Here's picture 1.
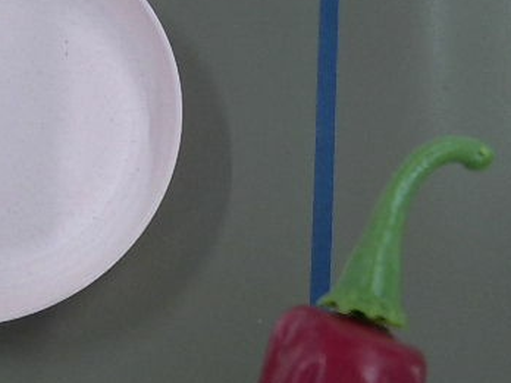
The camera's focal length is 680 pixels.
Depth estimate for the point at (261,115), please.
35.6cm.
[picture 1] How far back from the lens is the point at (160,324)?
33.1cm.
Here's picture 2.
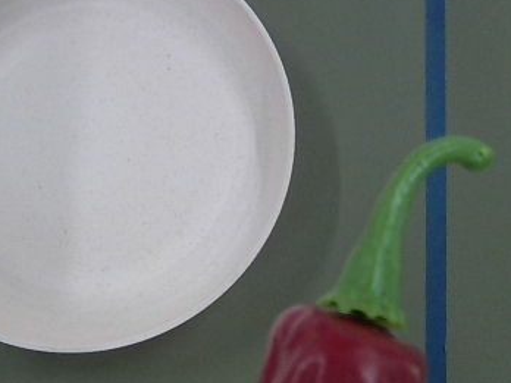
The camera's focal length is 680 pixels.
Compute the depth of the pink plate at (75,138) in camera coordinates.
33.9cm.
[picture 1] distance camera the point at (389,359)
12.2cm.
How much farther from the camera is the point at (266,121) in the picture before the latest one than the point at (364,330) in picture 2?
23.0cm.
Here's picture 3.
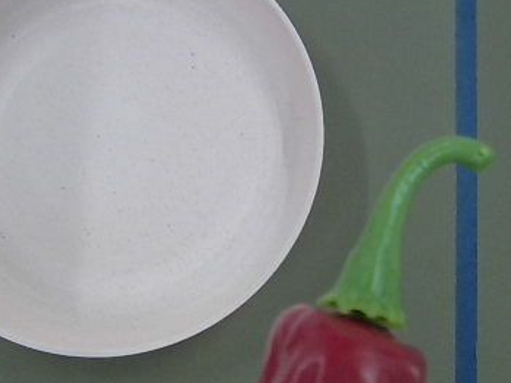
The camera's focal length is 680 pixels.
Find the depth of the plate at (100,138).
33.2cm.
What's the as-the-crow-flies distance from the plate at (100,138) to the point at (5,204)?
5.5cm.
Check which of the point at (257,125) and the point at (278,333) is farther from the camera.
The point at (257,125).
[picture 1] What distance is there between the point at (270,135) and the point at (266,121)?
0.8cm.
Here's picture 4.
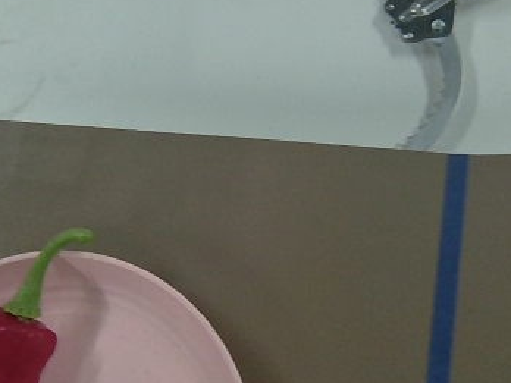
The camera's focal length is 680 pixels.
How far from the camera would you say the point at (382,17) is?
47.8cm.
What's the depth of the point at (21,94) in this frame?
49.8cm.
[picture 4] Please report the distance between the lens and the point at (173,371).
32.2cm.
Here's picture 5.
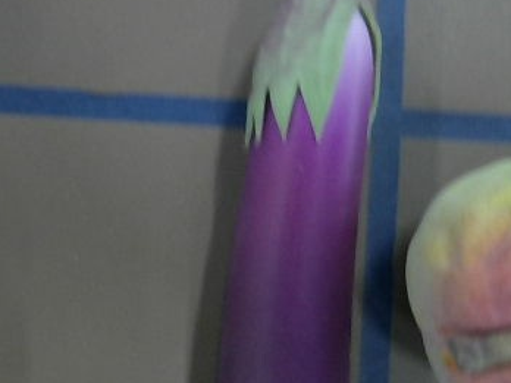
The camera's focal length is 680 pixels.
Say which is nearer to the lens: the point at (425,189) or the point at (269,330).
The point at (269,330).
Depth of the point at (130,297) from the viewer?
22.2cm.
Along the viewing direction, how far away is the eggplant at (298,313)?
19.1cm.
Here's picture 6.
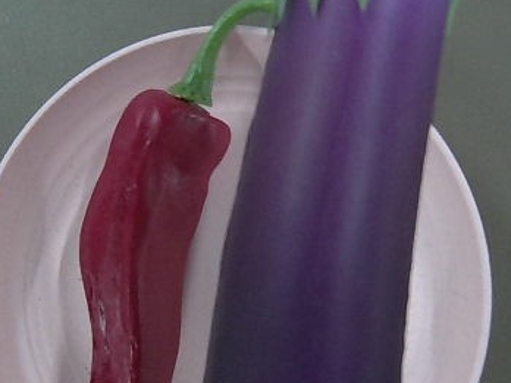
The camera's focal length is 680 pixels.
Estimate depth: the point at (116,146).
26.0cm.
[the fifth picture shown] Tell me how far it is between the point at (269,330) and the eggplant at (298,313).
1.0cm.
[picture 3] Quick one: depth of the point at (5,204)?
32.5cm.
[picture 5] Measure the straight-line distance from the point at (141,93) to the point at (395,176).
8.9cm.
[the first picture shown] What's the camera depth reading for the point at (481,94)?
36.6cm.
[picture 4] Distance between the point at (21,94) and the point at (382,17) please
26.3cm.
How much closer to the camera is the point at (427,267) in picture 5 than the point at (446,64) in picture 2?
17.4cm.
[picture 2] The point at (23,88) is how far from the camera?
34.2cm.
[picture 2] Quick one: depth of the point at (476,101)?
34.8cm.
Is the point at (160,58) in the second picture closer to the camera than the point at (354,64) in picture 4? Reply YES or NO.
YES.
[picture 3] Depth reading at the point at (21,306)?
30.5cm.
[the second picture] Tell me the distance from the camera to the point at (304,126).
34.5cm.
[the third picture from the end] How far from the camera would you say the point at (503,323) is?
31.1cm.
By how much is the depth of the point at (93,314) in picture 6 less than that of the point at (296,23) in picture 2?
9.9cm.
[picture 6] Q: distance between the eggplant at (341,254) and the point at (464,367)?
13.6cm.
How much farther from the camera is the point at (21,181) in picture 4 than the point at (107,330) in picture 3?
6.4cm.
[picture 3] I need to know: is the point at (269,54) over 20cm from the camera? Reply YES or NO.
YES.
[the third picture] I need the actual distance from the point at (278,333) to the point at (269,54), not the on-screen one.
22.2cm.
